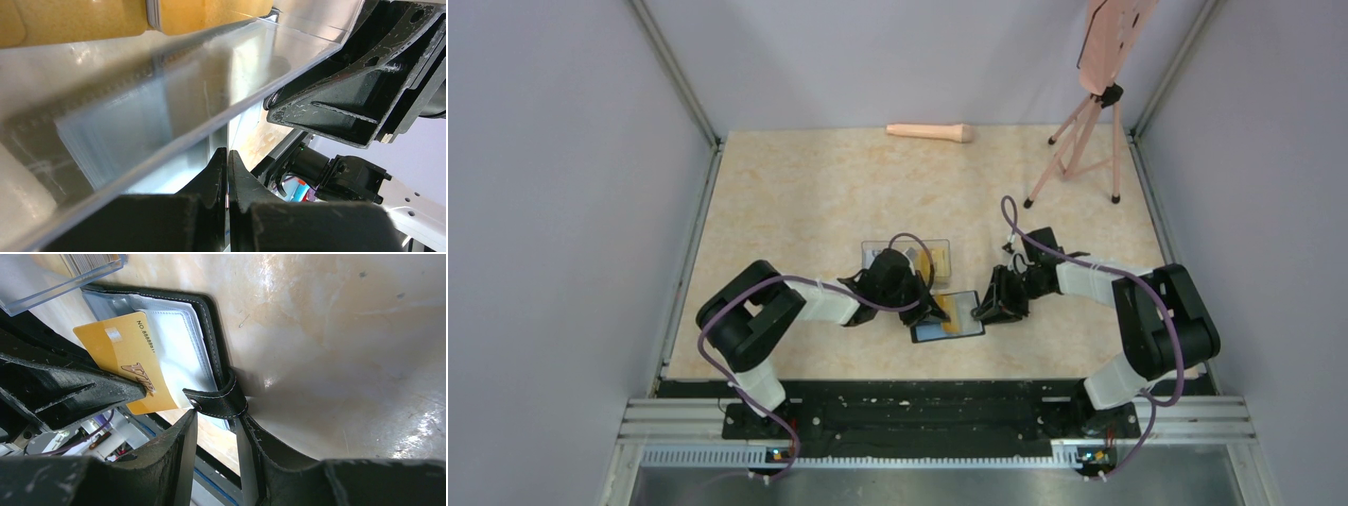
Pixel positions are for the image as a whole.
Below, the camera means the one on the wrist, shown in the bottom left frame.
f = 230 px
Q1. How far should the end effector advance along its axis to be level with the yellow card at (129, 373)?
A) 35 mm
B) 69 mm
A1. A

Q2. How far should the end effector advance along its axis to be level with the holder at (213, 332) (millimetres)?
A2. 9 mm

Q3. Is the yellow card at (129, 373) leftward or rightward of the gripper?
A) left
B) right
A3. A

